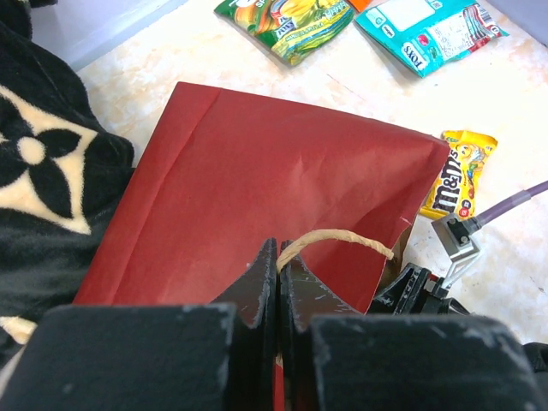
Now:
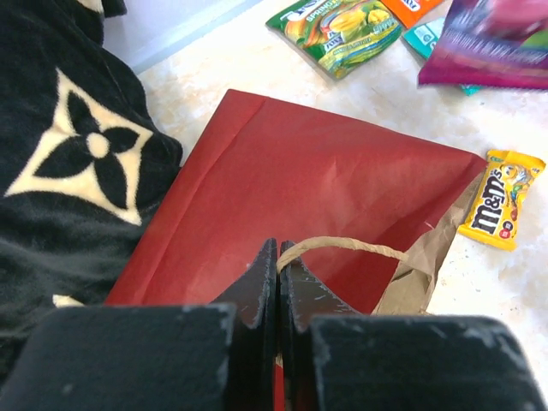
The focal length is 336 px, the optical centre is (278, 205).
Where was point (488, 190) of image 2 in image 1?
[446, 170]
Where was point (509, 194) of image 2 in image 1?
[465, 173]
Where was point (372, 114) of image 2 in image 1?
[330, 100]
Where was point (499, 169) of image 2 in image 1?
[455, 150]
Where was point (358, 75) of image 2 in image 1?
[312, 61]
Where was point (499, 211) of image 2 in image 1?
[457, 191]
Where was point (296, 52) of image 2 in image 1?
[248, 40]
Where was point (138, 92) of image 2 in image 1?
[78, 89]
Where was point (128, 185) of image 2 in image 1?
[71, 192]
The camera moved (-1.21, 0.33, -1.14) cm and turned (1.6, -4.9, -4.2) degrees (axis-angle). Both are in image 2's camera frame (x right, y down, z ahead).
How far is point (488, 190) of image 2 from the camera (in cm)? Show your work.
Same point in image 1: (446, 170)
Lens distortion: small
With the camera's turn undone = (446, 170) rotated by (-1.6, 4.9, 4.2) degrees = (485, 192)
Disparity in x = 485 - 488 = -3 px, too small to triangulate
Depth: about 39.9 cm
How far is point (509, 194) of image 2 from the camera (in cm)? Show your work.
Same point in image 1: (465, 173)
Lens distortion: small
With the camera's turn undone = (465, 173) rotated by (-1.6, 4.9, 4.2) degrees = (506, 197)
Disparity in x = 506 - 509 = -3 px, too small to triangulate
Depth: about 40.1 cm
